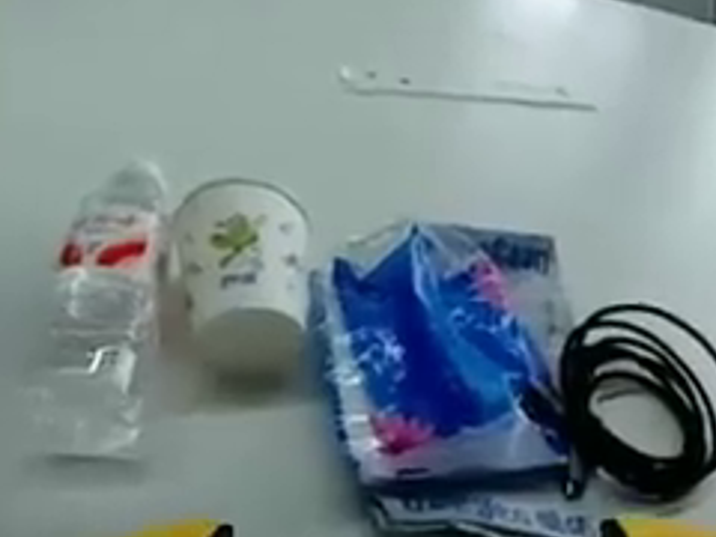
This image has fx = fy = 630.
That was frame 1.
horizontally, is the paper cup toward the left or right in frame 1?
left
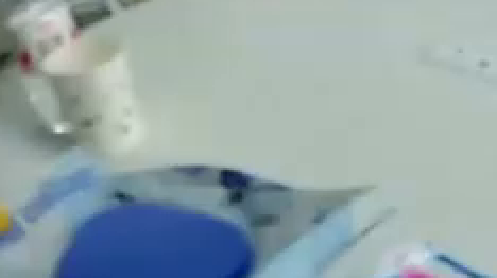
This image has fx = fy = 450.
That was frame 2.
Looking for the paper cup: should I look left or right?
left
